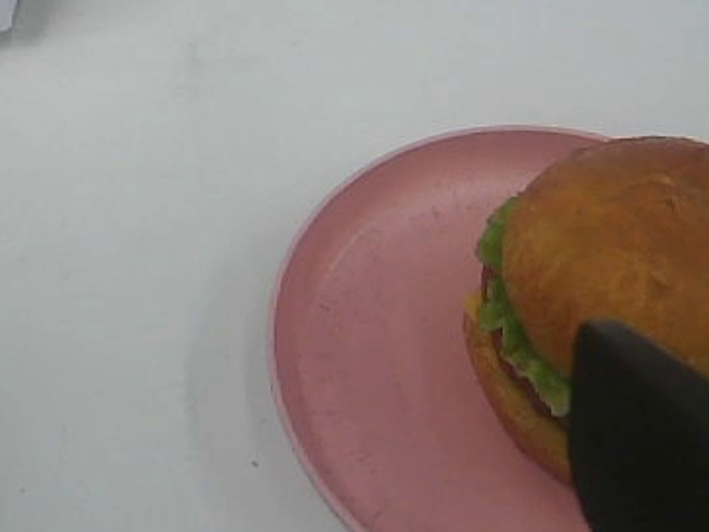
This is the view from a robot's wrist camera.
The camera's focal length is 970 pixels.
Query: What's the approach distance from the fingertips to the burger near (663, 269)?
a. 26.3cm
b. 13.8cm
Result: b
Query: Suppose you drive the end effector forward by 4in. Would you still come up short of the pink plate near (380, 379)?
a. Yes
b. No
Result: a
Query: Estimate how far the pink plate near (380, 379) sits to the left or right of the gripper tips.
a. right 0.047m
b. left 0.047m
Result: a
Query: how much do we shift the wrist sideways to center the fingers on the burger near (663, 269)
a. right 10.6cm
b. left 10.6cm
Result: a
